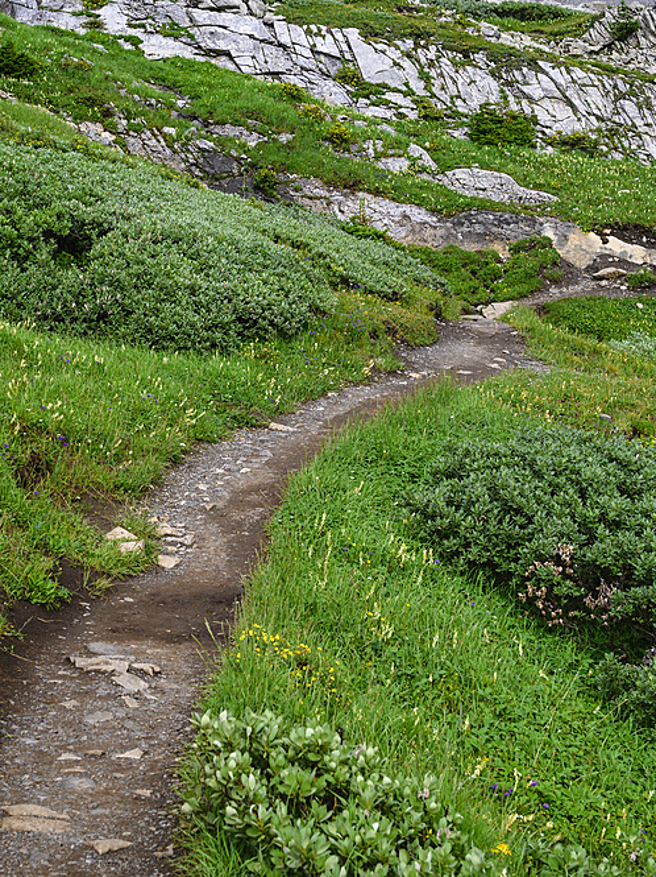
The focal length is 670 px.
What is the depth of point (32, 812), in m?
3.760
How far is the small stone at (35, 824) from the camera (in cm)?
366.4
